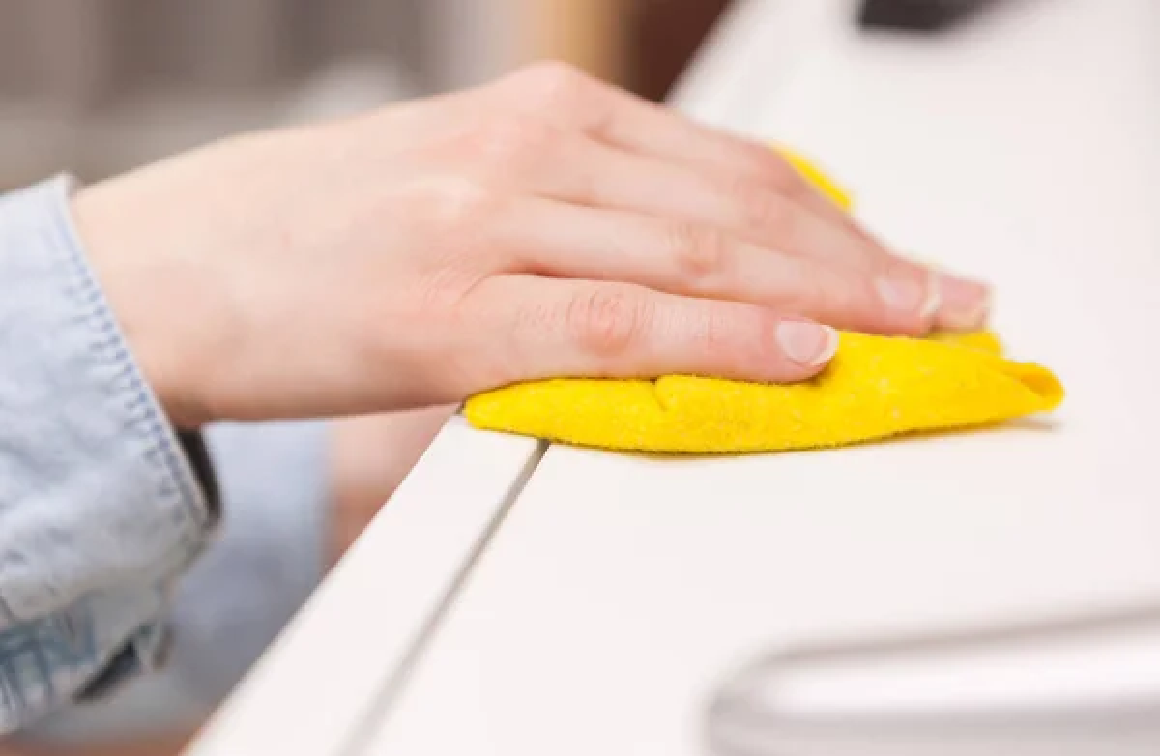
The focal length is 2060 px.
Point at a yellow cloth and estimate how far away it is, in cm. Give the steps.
Position in the image: (783, 410)
Endpoints: (470, 422), (1050, 376)
Apparent span = √((1050 − 470)² + (422 − 376)²) = 582 px
Actual span ≈ 11.5 cm
Depth = focal length × actual span ÷ apparent span = 2060 × 11.5 ÷ 582 = 40.7 cm
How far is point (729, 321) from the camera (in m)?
0.413
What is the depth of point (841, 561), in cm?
36.6
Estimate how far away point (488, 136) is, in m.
0.459
